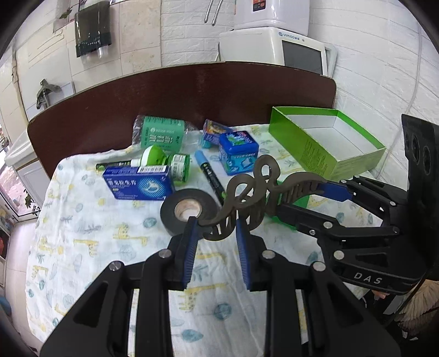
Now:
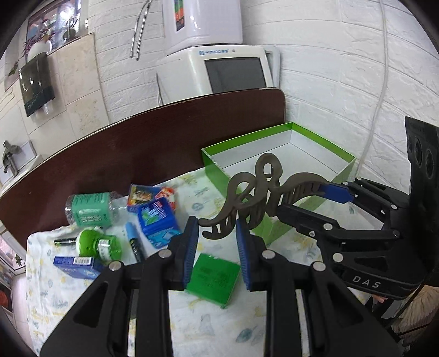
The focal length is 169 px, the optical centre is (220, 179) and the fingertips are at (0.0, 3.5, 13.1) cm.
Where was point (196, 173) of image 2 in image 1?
[261, 127]
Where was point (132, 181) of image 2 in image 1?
[205, 117]
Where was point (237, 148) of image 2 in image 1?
[295, 116]
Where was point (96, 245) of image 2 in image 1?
[167, 160]
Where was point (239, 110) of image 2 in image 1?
[303, 86]
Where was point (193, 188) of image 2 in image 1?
[257, 137]
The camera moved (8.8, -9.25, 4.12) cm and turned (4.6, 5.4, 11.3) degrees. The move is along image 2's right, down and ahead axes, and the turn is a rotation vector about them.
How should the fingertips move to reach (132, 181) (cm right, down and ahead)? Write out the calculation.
Same point in image 1: (205, 117)
Lens distortion: too large to triangulate
Depth by eye ≈ 29.1 cm
Right of the camera ≈ -16.9 cm
Down from the camera ≈ 0.4 cm
From the fingertips = (right, down, depth) - fingertips = (-16.9, 0.4, 29.1) - (0.0, 3.5, 13.1) = (-16.9, -3.1, 16.0) cm
Would closing now pinch that exact spot? no
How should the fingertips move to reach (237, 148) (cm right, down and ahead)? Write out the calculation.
Same point in image 1: (295, 116)
Lens distortion: too large to triangulate
Depth by eye ≈ 36.6 cm
Right of the camera = (x - centre x) · depth / focal length = (237 - 220) · 36.6 / 169 = 3.7 cm
Down from the camera = (y - centre y) · depth / focal length = (148 - 179) · 36.6 / 169 = -6.7 cm
From the fingertips = (right, down, depth) - fingertips = (3.7, -6.7, 36.6) - (0.0, 3.5, 13.1) = (3.7, -10.2, 23.5) cm
Would closing now pinch that exact spot? no
